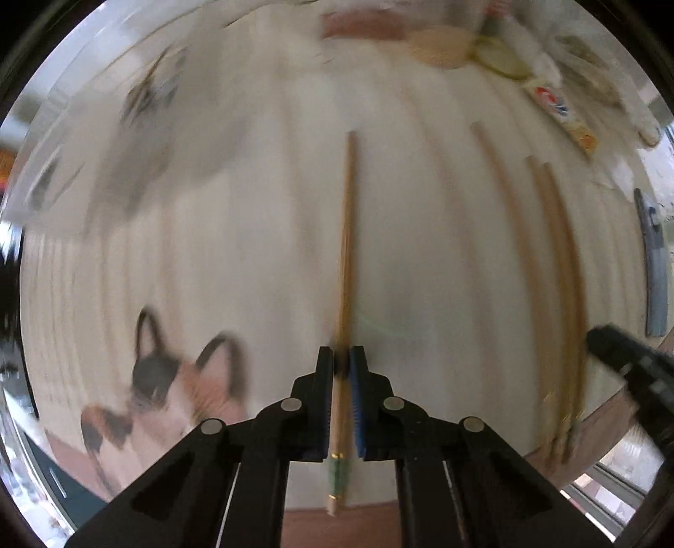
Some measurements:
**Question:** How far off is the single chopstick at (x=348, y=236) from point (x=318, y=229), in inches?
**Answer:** 0.6

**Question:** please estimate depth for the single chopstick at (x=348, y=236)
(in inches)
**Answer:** 4.8

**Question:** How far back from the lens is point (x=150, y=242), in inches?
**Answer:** 5.1

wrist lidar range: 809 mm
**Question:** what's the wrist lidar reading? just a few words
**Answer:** 809 mm

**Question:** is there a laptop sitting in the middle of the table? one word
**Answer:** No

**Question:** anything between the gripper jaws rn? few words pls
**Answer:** a wooden chopstick

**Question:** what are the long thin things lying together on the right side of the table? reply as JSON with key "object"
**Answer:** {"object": "chopsticks"}

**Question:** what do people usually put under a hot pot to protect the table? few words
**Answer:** a trivet or heat mat

